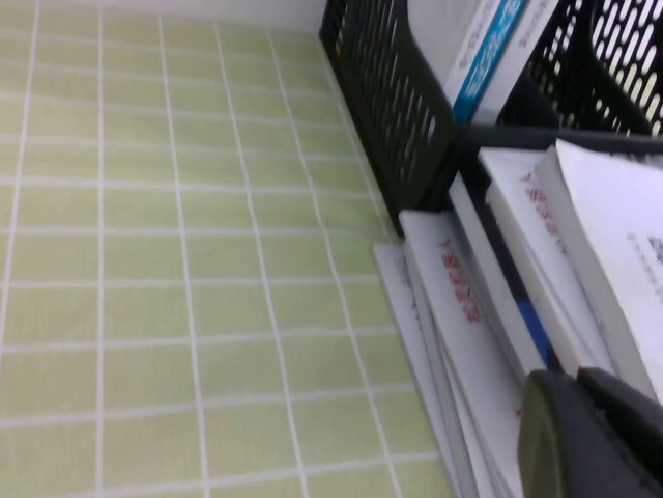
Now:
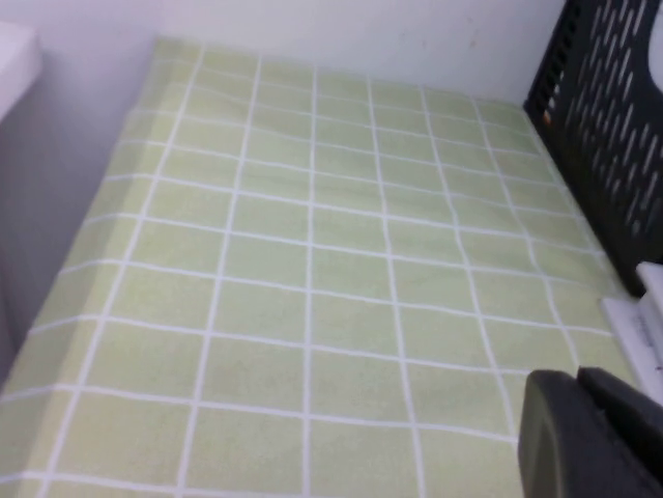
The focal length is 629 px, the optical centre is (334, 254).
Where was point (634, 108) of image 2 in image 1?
[398, 58]
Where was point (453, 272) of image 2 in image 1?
[243, 239]
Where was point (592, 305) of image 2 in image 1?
[365, 252]
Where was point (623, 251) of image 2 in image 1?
[394, 194]
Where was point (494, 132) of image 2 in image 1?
[290, 70]
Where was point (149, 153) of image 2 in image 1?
out of view
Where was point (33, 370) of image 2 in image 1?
out of view
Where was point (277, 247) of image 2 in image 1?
[65, 241]
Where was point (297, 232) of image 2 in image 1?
[87, 219]
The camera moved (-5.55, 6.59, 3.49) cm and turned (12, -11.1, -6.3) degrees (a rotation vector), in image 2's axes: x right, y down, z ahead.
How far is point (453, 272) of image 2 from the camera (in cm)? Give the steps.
Same point in image 1: (243, 239)
Lens distortion: small
Without the rotation = (243, 239) rotated by (-12, 11.1, 6.3) degrees = (360, 368)
Shift in y = 368 - 272 = 96 px
Pixels from centre = 368 - 254 = 114 px
Depth = (focal length * move down - pixels from centre * move ahead) / shift = (629 * 6.59 - 114 * 3.49) / 96 = (4145.11 - 397.86) / 96 = 3747.25 / 96 = 39.0 cm
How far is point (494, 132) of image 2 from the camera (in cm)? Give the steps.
Same point in image 1: (290, 70)
Lens distortion: small
Without the rotation = (290, 70) rotated by (-12, 11.1, 6.3) degrees = (425, 209)
Shift in y = 209 - 132 = 77 px
Pixels from centre = 209 - 254 = -45 px
Depth = (focal length * move down - pixels from centre * move ahead) / shift = (629 * 6.59 - (-45) * 3.49) / 77 = (4145.11 - (-157.05)) / 77 = 4302.16 / 77 = 55.9 cm
